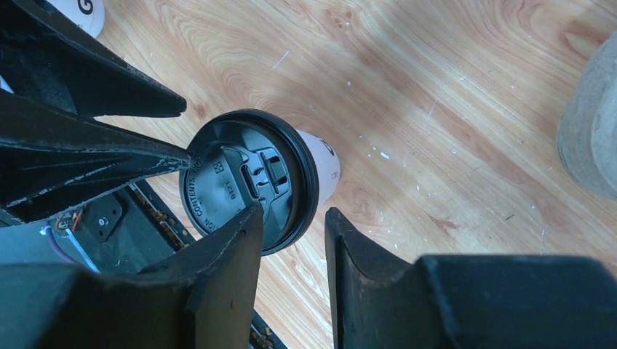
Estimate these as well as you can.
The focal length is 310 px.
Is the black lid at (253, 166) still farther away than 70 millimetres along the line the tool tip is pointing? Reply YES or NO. NO
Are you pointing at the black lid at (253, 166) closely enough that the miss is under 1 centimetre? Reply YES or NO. NO
